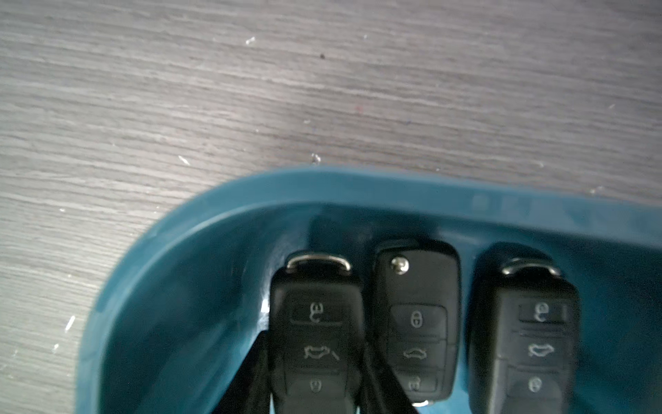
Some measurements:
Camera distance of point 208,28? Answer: 9.8 cm
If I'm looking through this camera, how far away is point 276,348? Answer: 7.5 cm
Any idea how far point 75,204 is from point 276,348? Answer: 12.2 cm
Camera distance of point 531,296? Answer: 8.3 cm
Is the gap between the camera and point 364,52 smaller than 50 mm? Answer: no
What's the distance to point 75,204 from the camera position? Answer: 11.4 cm
